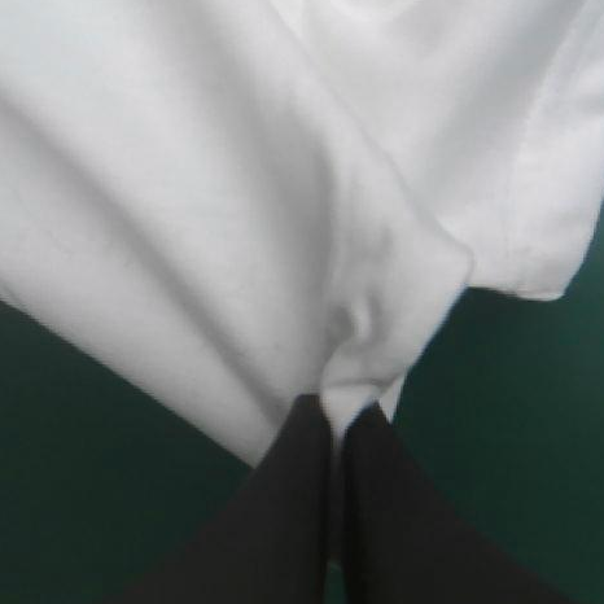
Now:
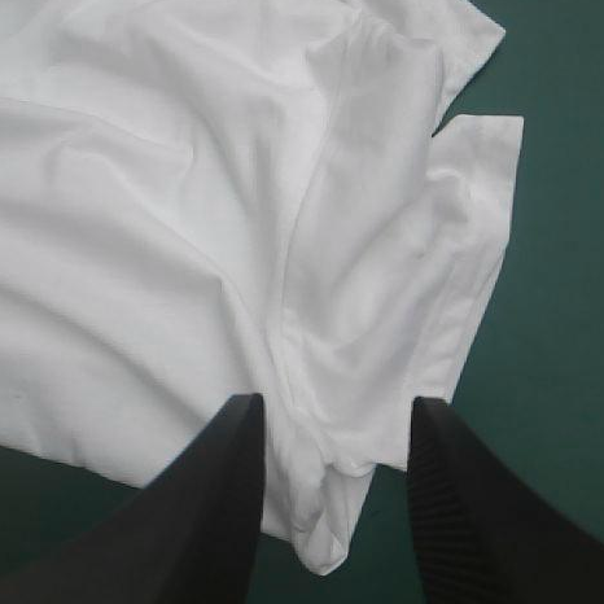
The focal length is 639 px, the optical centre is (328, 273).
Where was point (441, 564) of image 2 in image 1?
on the gripper
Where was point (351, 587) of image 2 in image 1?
out of view
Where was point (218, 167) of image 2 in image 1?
out of view
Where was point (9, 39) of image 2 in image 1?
out of view
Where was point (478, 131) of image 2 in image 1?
out of view
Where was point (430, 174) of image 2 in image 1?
out of view
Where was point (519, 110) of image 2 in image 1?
out of view
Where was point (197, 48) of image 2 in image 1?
out of view
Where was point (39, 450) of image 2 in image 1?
out of view
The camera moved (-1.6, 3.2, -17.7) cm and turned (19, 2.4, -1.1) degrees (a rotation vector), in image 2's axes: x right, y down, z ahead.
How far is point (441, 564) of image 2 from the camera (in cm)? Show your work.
Same point in image 1: it moves with the camera, so can't triangulate
Estimated depth ≈ 9.4 cm
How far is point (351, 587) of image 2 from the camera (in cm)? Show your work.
Same point in image 1: out of view, so can't triangulate
Estimated depth ≈ 31.6 cm
